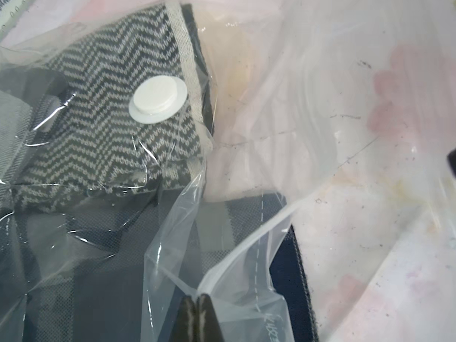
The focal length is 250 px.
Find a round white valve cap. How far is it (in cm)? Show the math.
Pixel: (161, 92)
Endpoints: (129, 112), (185, 84)
Span in pixels = sqrt((185 - 129)**2 + (112 - 84)**2) = 63 px
Actual span ~ 5.6 cm
Depth = focal length * actual span / span in pixels = 250 * 5.6 / 63 = 22.2 cm
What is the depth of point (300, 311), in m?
0.20
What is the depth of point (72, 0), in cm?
35.6
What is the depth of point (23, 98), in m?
0.26
